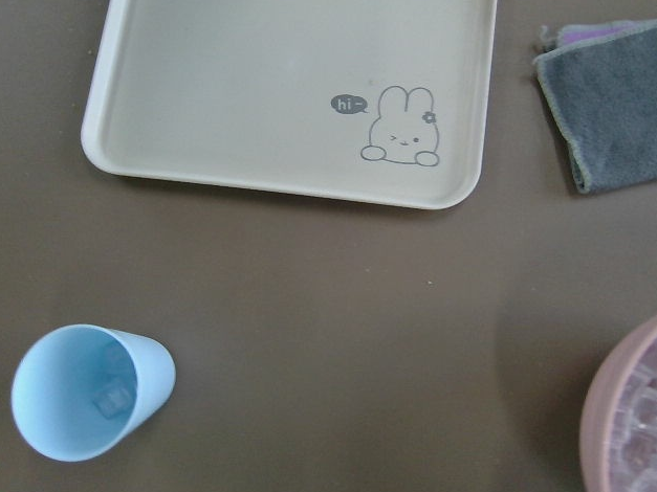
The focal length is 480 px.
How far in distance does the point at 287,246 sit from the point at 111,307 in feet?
0.460

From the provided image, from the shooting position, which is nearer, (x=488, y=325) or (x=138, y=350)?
(x=138, y=350)

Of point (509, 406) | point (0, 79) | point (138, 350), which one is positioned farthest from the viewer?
point (0, 79)

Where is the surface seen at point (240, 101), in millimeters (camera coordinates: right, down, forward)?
(-70, -115, 384)

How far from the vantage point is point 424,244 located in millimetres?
361

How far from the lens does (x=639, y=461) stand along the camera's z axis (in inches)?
11.52

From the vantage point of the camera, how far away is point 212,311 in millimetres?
361

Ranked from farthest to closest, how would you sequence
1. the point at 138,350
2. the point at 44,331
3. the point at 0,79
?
the point at 0,79 > the point at 44,331 > the point at 138,350

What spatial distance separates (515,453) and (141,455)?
264mm

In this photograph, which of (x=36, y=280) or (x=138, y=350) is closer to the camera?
(x=138, y=350)

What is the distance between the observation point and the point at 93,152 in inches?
14.87

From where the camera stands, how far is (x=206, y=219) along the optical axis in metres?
0.372

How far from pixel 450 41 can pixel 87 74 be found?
29.4 centimetres

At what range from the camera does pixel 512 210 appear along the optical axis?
361 millimetres

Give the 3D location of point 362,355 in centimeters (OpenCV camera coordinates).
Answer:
(2.4, 7.9, 35.1)

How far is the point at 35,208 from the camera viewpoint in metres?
0.380

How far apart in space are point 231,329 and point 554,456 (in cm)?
24.5

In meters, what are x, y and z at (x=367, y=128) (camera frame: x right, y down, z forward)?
(0.030, -0.091, 0.375)

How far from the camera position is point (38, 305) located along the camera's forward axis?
36.9 cm

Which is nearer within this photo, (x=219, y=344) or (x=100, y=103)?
(x=219, y=344)

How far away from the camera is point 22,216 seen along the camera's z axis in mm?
380

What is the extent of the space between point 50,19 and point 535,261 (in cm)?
43.7

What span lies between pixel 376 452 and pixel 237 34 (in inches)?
13.37
